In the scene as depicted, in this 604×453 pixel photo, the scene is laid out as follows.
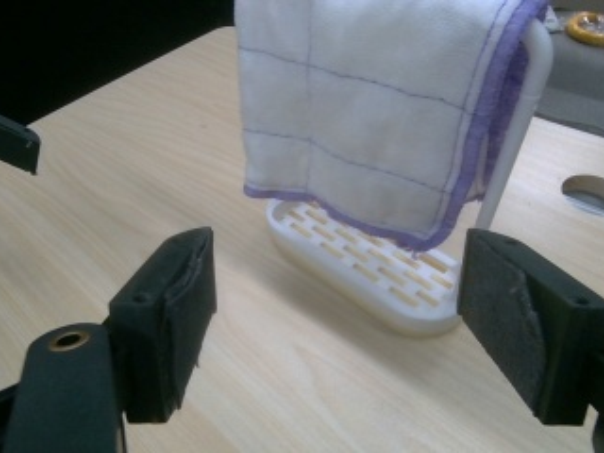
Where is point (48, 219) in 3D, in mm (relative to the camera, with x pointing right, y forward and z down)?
(-234, 375, -6)

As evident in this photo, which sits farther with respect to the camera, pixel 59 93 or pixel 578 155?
pixel 59 93

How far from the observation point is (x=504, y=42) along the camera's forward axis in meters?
0.142

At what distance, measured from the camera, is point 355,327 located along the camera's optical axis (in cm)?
27.9

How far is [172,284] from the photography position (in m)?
0.076

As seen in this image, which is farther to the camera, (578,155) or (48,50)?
(48,50)

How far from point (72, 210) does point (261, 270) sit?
0.658 feet

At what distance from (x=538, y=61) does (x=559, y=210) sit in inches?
8.97

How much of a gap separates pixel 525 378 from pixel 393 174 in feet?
0.455

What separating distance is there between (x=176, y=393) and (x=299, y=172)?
186 millimetres

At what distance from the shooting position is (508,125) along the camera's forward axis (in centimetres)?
16.9

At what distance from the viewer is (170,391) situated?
0.238 ft

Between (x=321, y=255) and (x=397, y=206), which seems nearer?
(x=397, y=206)

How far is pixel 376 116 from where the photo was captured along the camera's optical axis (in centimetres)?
19.1

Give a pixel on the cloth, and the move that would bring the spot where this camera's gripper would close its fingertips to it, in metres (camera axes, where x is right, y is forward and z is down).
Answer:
(363, 104), offset (0.020, 0.079, -0.063)

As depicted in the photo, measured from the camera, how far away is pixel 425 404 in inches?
9.54

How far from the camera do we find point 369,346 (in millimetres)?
269

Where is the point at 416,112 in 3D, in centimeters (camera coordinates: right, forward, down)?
(4.9, 17.7, -4.9)
